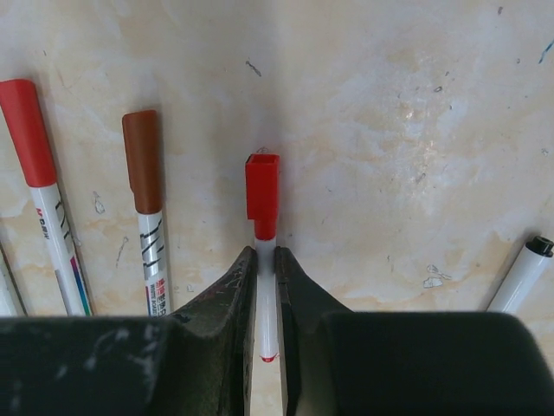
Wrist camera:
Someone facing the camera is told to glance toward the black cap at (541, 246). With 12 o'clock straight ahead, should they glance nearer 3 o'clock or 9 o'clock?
9 o'clock
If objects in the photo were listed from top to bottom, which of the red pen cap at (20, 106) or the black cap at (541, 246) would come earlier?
the red pen cap
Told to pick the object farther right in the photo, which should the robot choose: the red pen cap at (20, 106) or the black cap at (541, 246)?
the black cap
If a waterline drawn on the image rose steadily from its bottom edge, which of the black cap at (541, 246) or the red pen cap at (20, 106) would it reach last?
the red pen cap
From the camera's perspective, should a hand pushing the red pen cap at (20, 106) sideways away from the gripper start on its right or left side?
right
